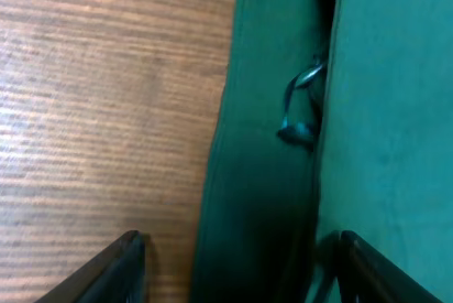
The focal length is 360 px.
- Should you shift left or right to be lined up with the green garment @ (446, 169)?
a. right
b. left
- a.
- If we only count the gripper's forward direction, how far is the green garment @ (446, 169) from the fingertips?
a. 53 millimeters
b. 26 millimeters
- a.
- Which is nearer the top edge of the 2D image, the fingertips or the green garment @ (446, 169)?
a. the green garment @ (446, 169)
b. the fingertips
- a.
